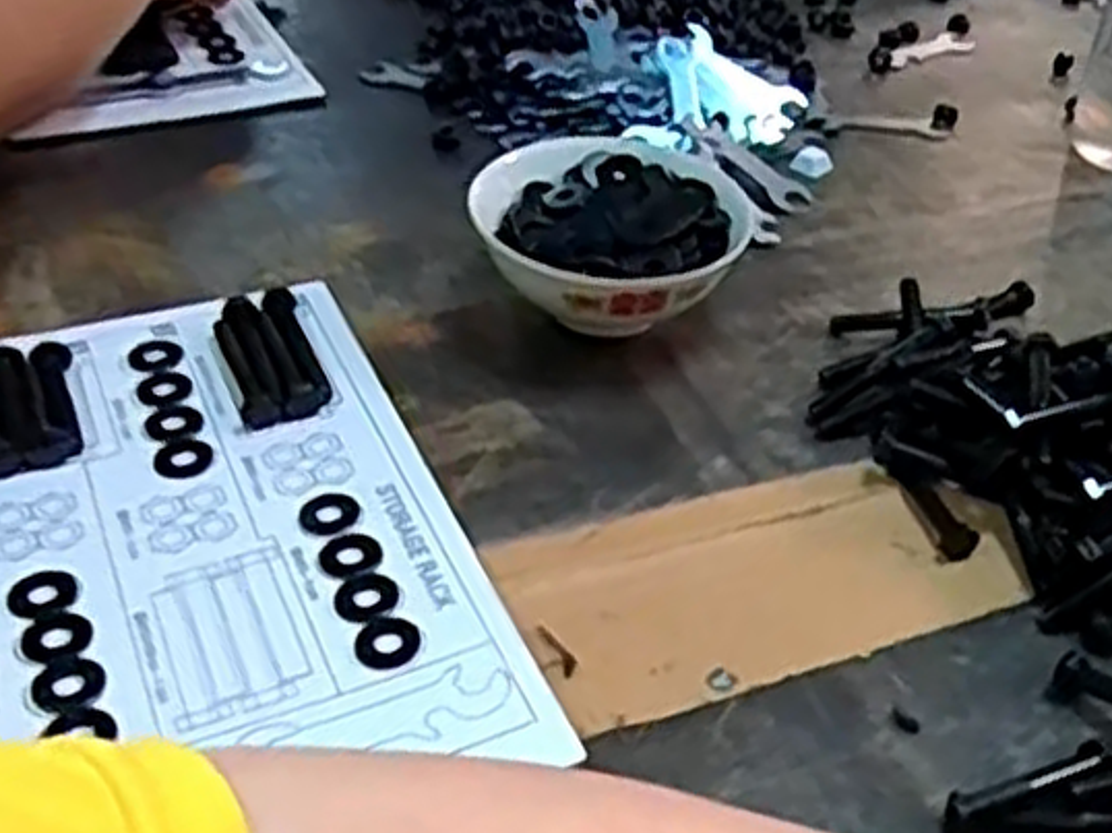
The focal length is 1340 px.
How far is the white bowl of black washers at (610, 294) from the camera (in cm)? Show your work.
Endpoints: (468, 218), (754, 218)
Actual size ≈ 14.5 cm
Size in pixels = 754 - 468 = 286 px
Depth = focal length × actual size / size in pixels = 1340 × 14.5 / 286 = 67.9 cm
